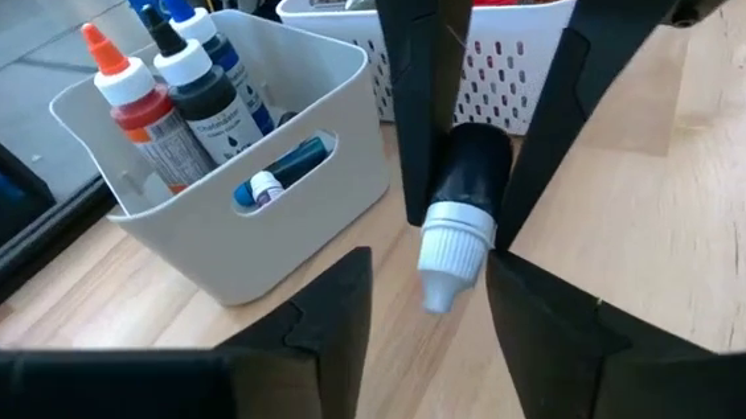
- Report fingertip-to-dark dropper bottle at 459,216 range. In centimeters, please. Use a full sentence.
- The dark dropper bottle at 459,216 is located 2 centimetres from the end effector's fingertips.
